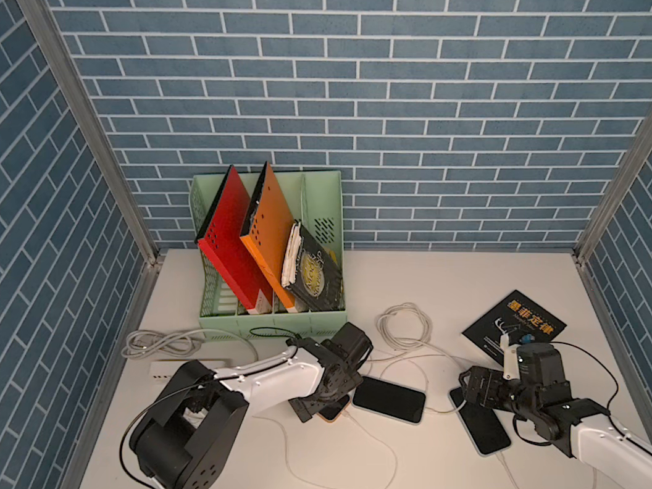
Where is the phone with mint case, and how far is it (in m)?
(399, 400), 0.951 m
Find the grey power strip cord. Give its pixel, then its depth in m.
(139, 342), 1.016 m
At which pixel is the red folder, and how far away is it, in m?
(219, 234), 0.864 m
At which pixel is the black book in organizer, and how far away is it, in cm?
(311, 271), 98.5 cm
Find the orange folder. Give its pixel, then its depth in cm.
(268, 225), 95.7 cm
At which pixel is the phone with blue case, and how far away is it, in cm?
(483, 426), 91.6 cm
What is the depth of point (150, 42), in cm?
85.2
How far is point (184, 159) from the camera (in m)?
1.049
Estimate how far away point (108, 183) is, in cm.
105.9
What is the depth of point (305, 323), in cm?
101.8
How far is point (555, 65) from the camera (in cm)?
88.7
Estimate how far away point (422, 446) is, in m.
0.918
